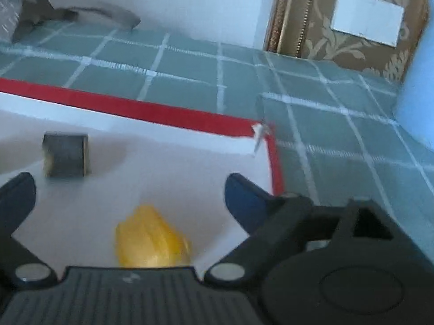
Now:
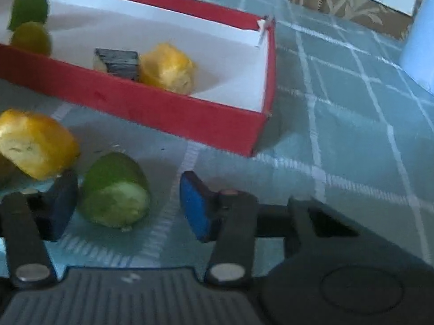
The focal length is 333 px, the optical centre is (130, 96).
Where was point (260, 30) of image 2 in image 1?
[256, 136]
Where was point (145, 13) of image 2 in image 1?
[111, 125]
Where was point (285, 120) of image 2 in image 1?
hidden
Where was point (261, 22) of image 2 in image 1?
[257, 127]
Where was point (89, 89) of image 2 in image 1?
hidden
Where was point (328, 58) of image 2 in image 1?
[326, 141]
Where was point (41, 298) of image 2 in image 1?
on the gripper
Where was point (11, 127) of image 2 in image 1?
out of view
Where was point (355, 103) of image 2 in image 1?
hidden
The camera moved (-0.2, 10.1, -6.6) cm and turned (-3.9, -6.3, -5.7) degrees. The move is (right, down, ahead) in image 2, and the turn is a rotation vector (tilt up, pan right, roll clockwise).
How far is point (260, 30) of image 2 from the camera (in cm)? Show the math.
Match in image 1: (256, 136)
Lens distortion: too large to triangulate
Depth by eye: about 33.7 cm
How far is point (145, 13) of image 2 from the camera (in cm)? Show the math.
Match in image 1: (111, 125)
Lens distortion: small
Corrected for the turn = (111, 125) rotated by (3.9, 6.3, 5.7) degrees = (146, 102)
Parallax in y = 102 - 13 = 89 px
Pixels from centre = 102 - 96 = 6 px
Depth = (focal length * move down - pixels from centre * move ahead) / parallax = (333 * 10.1 - 6 * (-6.6)) / 89 = (3363.3 - (-39.6)) / 89 = 3402.9 / 89 = 38.2 cm
